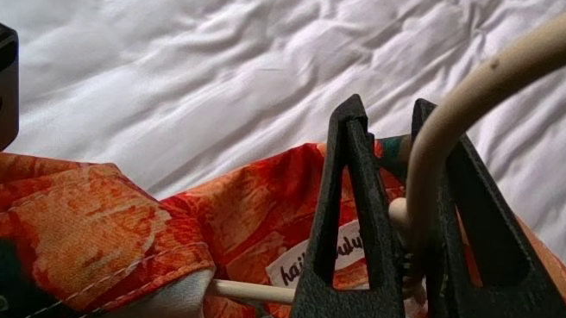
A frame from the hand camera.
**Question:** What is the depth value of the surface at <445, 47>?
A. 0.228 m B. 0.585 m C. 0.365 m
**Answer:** B

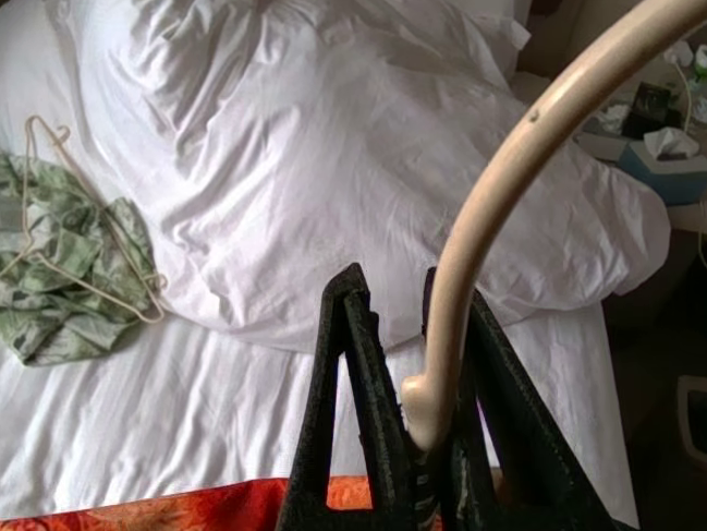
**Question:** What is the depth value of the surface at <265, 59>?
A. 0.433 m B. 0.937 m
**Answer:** B

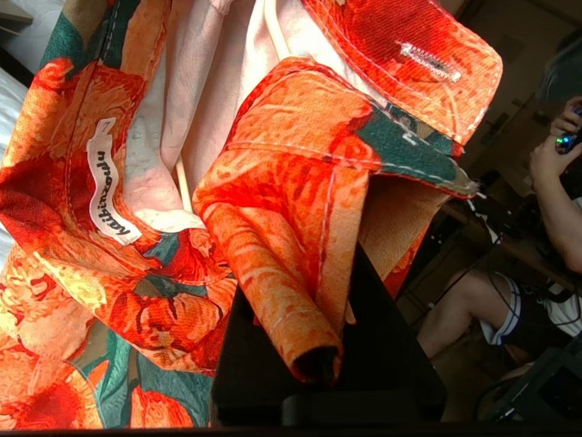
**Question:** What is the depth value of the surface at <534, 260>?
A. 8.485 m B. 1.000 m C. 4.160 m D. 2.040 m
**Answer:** B

